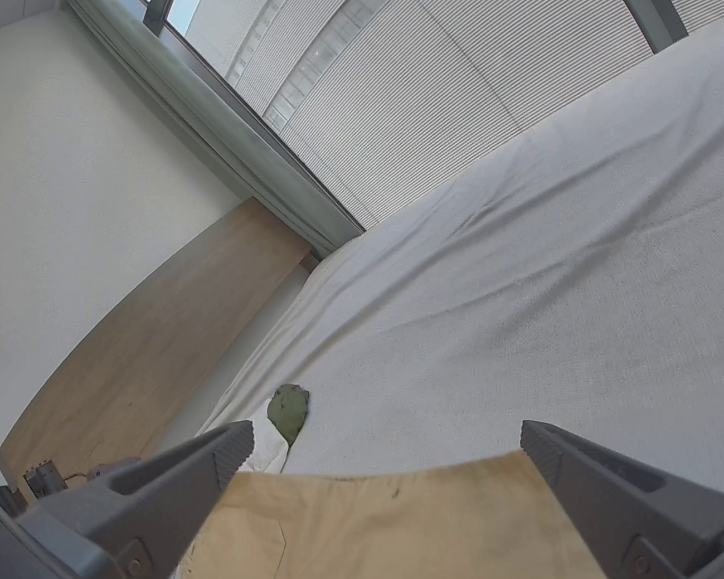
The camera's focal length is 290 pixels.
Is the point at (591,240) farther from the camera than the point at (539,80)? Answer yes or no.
No
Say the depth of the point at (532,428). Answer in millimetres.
84 millimeters
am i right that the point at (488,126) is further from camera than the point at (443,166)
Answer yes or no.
No
